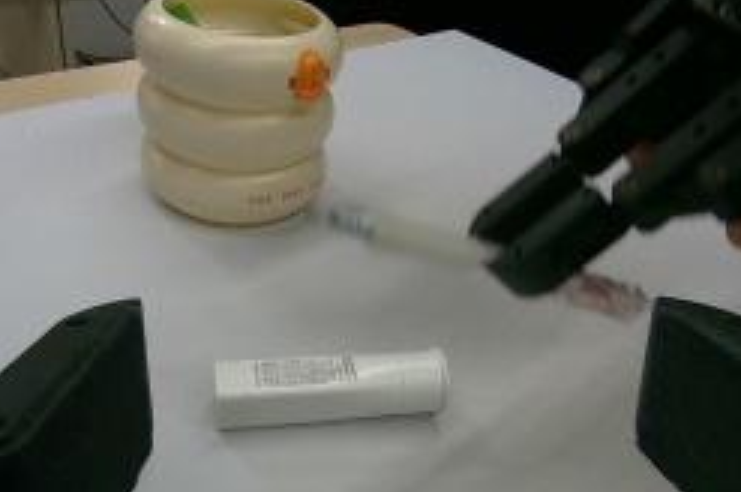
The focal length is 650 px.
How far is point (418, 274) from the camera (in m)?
0.338
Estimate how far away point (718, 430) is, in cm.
8.1
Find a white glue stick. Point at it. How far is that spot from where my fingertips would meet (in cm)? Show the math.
Where the fingertips would meet: at (403, 325), depth ≈ 11.2 cm
White glue stick: at (307, 388), depth ≈ 23.9 cm
Forward = object depth - fingertip depth = 23.9 - 11.2 = 12.7 cm
Right of the fingertips ≈ -2.3 cm
Down from the fingertips ≈ 3.1 cm
Distance = sqrt(forward^2 + right^2 + down^2) = sqrt(12.7^2 + (-2.3)^2 + 3.1^2) = 13.3 cm
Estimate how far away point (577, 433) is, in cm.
26.7
